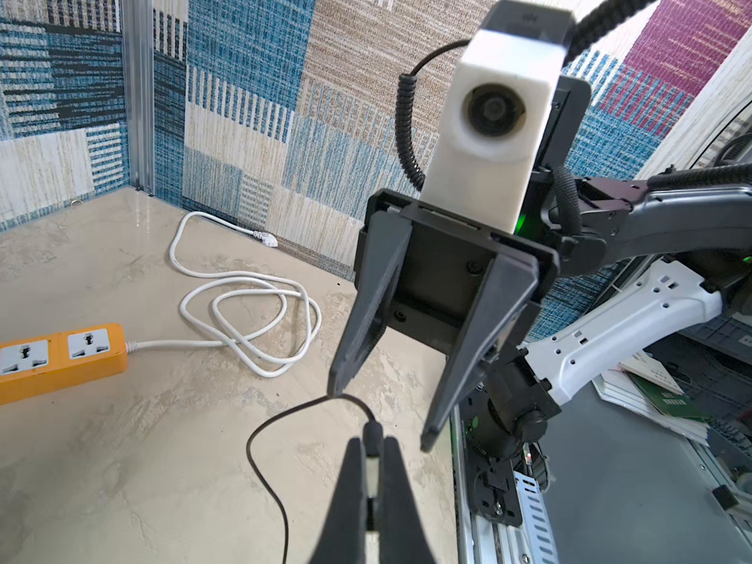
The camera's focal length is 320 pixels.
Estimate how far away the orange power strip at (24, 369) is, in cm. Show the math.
True span ~ 5.6 cm
Opposite edges: (18, 340), (31, 396)
Span in the image = sqrt((31 - 18)**2 + (396 - 340)**2) = 57 px
Depth = focal length * true span / span in the image = 320 * 5.6 / 57 = 31.4 cm
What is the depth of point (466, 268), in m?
0.158
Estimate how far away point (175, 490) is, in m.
0.310
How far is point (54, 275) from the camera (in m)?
0.441
